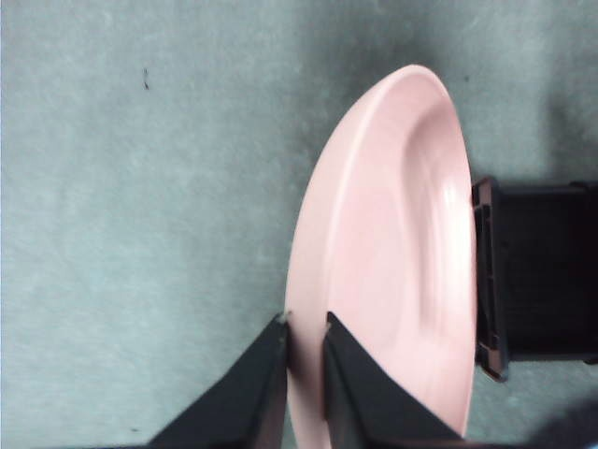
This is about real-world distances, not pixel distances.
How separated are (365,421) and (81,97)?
13.09 inches

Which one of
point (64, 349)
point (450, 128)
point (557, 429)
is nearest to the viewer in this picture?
point (450, 128)

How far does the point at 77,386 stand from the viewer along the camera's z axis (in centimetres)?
30.3

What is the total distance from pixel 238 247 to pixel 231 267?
0.051 ft

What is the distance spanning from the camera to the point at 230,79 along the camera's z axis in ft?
1.040

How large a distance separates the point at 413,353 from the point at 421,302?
28mm

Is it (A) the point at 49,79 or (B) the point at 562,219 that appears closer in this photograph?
(B) the point at 562,219

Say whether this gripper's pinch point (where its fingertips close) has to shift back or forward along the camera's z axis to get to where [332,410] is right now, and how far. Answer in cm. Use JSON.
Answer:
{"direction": "back", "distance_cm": 2.2}

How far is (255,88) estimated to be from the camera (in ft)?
1.035

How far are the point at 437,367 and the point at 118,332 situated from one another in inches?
8.60

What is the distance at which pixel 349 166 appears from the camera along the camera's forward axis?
11.7 cm

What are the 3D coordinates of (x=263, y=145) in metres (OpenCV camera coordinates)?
(-0.032, -0.058, 0.312)

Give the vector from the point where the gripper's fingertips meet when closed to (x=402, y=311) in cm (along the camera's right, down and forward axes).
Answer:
(5.0, 1.6, 10.0)

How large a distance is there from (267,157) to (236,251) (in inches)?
2.83

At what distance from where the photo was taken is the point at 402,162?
21.1 cm

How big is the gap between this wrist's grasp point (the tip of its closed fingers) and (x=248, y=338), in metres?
0.189

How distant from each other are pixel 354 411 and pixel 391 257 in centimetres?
14.0

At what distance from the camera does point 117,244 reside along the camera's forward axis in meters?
0.311

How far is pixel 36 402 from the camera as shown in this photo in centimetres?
30.3

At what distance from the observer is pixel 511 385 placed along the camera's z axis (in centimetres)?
28.8

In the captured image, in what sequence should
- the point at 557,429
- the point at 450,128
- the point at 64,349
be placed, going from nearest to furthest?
the point at 450,128 → the point at 557,429 → the point at 64,349

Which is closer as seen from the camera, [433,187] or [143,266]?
[433,187]

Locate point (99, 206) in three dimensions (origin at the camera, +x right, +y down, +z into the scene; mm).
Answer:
(-152, -14, 314)

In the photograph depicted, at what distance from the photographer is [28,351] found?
0.307 metres

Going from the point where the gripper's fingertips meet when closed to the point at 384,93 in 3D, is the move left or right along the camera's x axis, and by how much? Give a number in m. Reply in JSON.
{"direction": "right", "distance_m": 0.026}

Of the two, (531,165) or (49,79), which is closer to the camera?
(531,165)

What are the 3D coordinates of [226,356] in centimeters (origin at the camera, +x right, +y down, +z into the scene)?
(-5.6, 9.3, 30.0)
